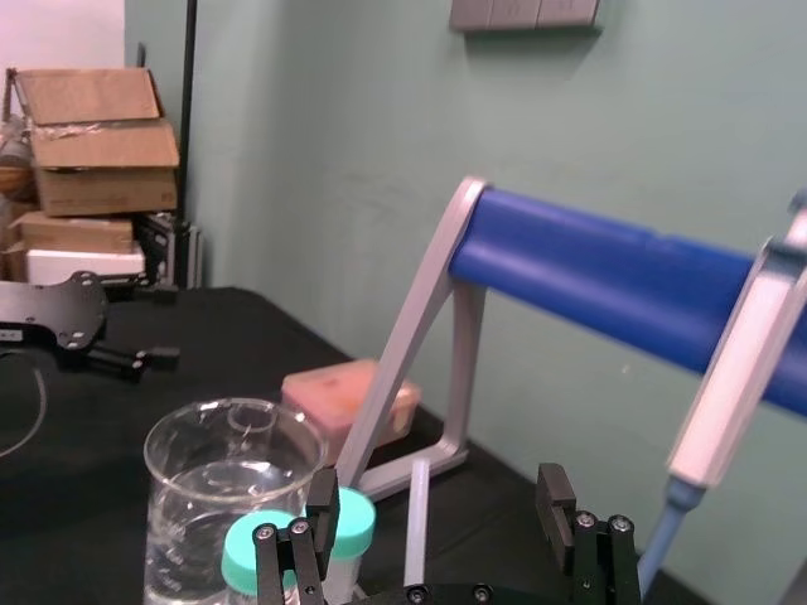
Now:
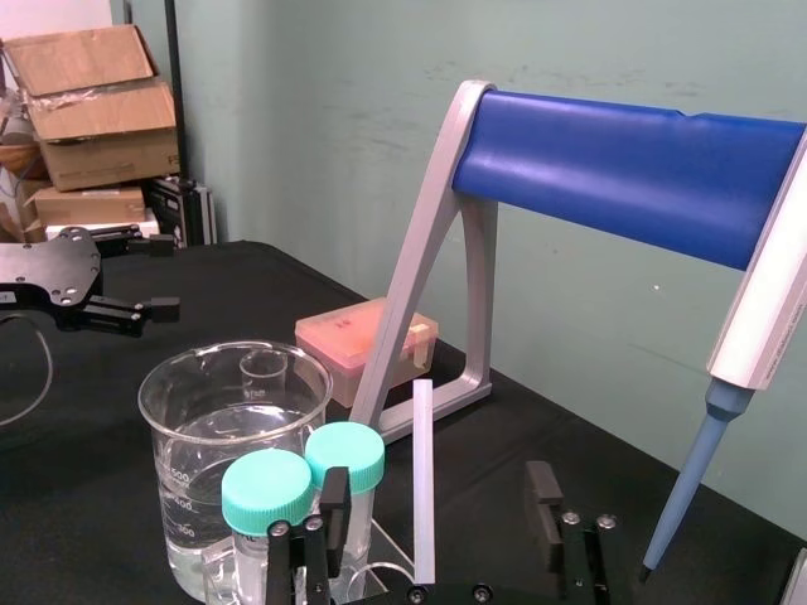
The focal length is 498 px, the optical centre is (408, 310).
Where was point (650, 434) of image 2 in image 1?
[613, 511]
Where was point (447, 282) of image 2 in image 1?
[426, 345]
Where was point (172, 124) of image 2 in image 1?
[171, 163]
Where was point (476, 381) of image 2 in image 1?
[453, 448]
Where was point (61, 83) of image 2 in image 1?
[67, 115]
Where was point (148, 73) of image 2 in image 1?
[154, 114]
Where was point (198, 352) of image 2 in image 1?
[200, 406]
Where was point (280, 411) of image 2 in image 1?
[272, 468]
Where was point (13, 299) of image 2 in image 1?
[20, 338]
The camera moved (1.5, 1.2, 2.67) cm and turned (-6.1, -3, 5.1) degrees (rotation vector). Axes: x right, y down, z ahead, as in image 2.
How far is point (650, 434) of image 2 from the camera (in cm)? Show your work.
Match in image 1: (613, 511)
Lens distortion: small
Without the rotation = (613, 511) rotated by (6.1, 3, -5.1) degrees = (651, 436)
Disparity in y = 436 - 434 = 2 px, too small to triangulate
Estimated depth: about 70.6 cm
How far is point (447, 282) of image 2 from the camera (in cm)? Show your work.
Match in image 1: (426, 345)
Lens distortion: small
Without the rotation = (426, 345) rotated by (6.1, 3, -5.1) degrees = (453, 289)
Disparity in y = 289 - 282 = 7 px, too small to triangulate
Estimated depth: about 94.6 cm
